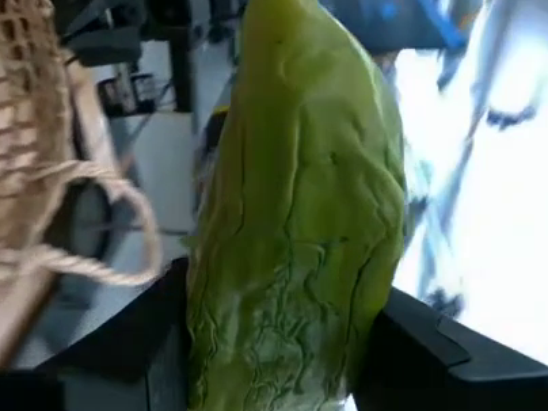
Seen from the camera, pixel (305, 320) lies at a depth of 0.080 metres.
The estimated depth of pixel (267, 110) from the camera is 0.071 metres.
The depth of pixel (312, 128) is 0.071 metres.
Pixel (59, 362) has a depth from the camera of 0.057 metres.
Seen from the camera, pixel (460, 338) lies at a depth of 0.069 metres.
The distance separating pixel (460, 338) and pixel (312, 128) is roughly 0.039 metres.
